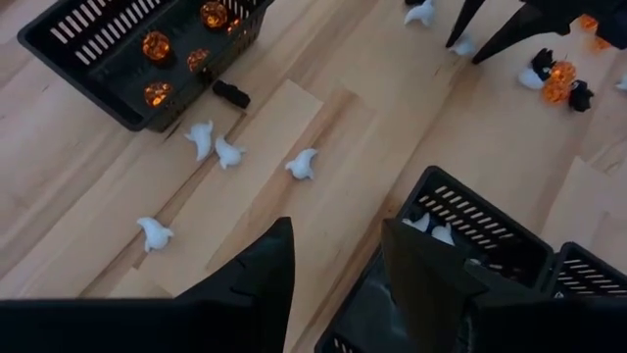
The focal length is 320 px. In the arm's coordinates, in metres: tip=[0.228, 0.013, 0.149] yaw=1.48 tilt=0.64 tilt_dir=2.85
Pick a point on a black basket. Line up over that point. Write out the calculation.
Black basket: at (83, 37)
Spot straight below the gripper: (301, 255)
Error right in the picture: about -0.179 m
Error up in the picture: about 0.166 m
Picture right, in the arm's axes = (cos(yaw), sin(yaw)) = (cos(1.48), sin(1.48)) = (0.091, 0.996)
Picture up, in the arm's axes = (-sin(yaw), cos(yaw)) = (-0.996, 0.091)
Move = error right * picture right + error up * picture up = -0.179 * (0.091, 0.996) + 0.166 * (-0.996, 0.091) = (-0.182, -0.163) m
Goal = tip + move = (0.228, 0.013) + (-0.182, -0.163) = (0.046, -0.150) m
Length of the move = sqrt((-0.182)^2 + (-0.163)^2) = 0.244 m
Already lined up (within 0.02 m)? 0.244 >= 0.02, so no
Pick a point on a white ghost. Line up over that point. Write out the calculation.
White ghost: at (299, 166)
Spot straight below the gripper: (301, 255)
Error right in the picture: about -0.004 m
Error up in the picture: about 0.072 m
Picture right, in the arm's axes = (cos(yaw), sin(yaw)) = (cos(1.48), sin(1.48)) = (0.091, 0.996)
Picture up, in the arm's axes = (-sin(yaw), cos(yaw)) = (-0.996, 0.091)
Move = error right * picture right + error up * picture up = -0.004 * (0.091, 0.996) + 0.072 * (-0.996, 0.091) = (-0.072, 0.003) m
Goal = tip + move = (0.228, 0.013) + (-0.072, 0.003) = (0.156, 0.016) m
Length of the move = sqrt((-0.072)^2 + 0.003^2) = 0.072 m
Already lined up (within 0.02 m)? 0.072 >= 0.02, so no
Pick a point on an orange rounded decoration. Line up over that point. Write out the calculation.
Orange rounded decoration: at (155, 45)
Spot straight below the gripper: (301, 255)
Error right in the picture: about -0.130 m
Error up in the picture: about 0.175 m
Picture right, in the arm's axes = (cos(yaw), sin(yaw)) = (cos(1.48), sin(1.48)) = (0.091, 0.996)
Picture up, in the arm's axes = (-sin(yaw), cos(yaw)) = (-0.996, 0.091)
Move = error right * picture right + error up * picture up = -0.130 * (0.091, 0.996) + 0.175 * (-0.996, 0.091) = (-0.186, -0.114) m
Goal = tip + move = (0.228, 0.013) + (-0.186, -0.114) = (0.042, -0.101) m
Length of the move = sqrt((-0.186)^2 + (-0.114)^2) = 0.218 m
Already lined up (within 0.02 m)? 0.218 >= 0.02, so no
